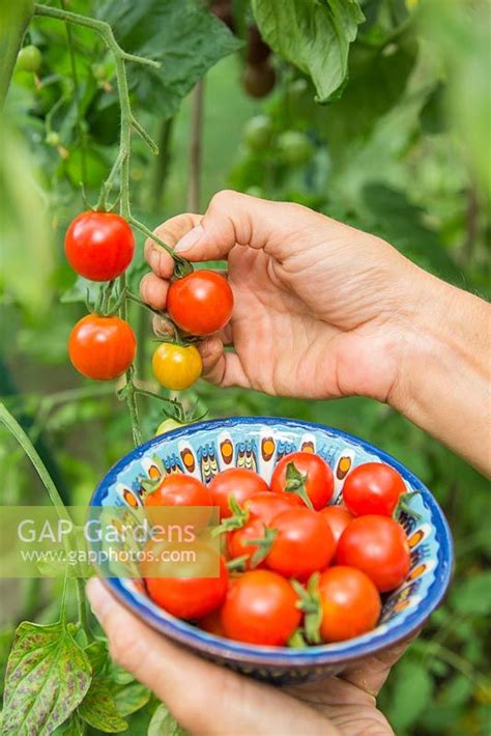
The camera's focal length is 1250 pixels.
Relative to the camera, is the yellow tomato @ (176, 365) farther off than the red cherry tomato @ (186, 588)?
Yes.

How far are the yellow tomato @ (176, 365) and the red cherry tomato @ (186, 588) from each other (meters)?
0.137

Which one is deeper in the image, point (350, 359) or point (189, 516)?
point (350, 359)

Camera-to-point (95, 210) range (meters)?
0.546

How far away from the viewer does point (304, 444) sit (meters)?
0.600

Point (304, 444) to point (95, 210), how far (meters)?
0.151

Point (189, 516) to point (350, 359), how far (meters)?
0.180

